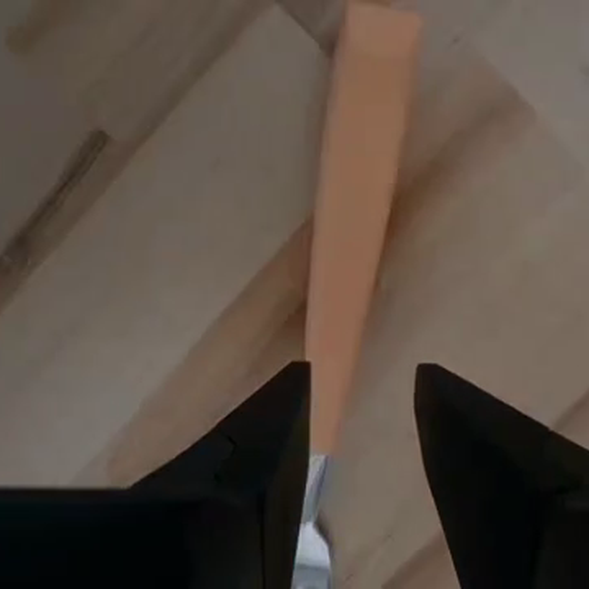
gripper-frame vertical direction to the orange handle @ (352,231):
up
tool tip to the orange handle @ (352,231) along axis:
2.9 cm
